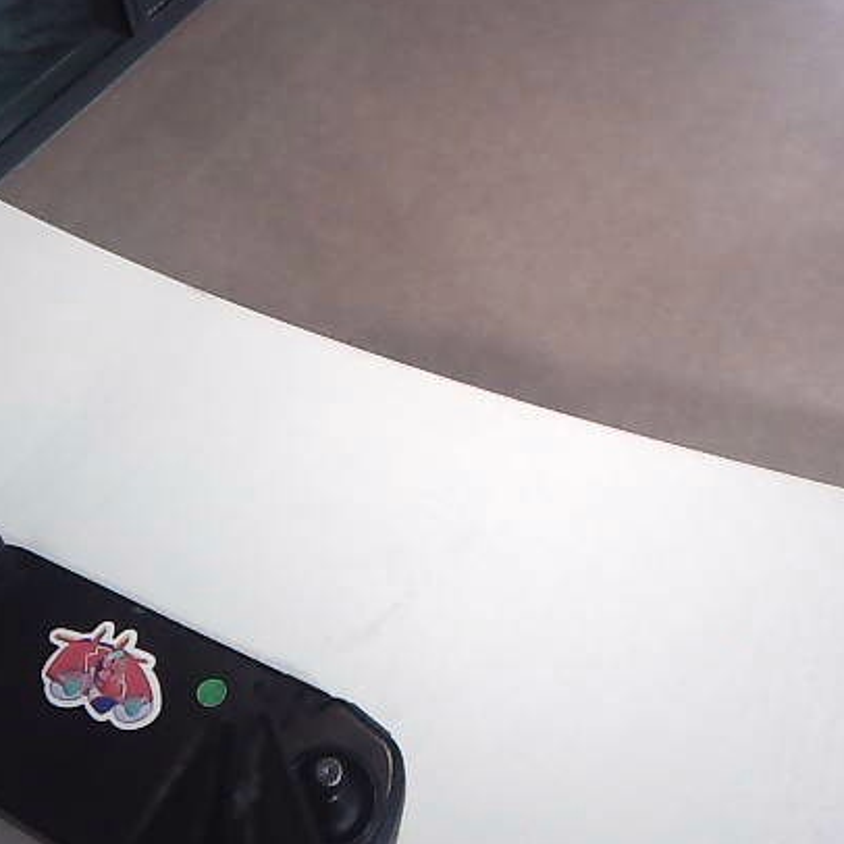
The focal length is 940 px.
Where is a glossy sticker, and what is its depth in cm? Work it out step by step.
Pixel: (96, 672)
Edges: (52, 652), (160, 691)
Span in the image = sqrt((160 - 52)^2 + (691 - 652)^2) = 115 px
True span: about 4.2 cm
Distance from the camera = focal length * true span / span in the image = 940 * 4.2 / 115 = 34.3 cm
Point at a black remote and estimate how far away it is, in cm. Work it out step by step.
Pixel: (161, 755)
Edges: (42, 836), (105, 588)
Span in the image = sqrt((105 - 42)^2 + (836 - 588)^2) = 256 px
True span: about 8.5 cm
Distance from the camera = focal length * true span / span in the image = 940 * 8.5 / 256 = 31.2 cm
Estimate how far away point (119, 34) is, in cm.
194.7
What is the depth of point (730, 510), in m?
0.384
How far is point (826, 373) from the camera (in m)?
1.349
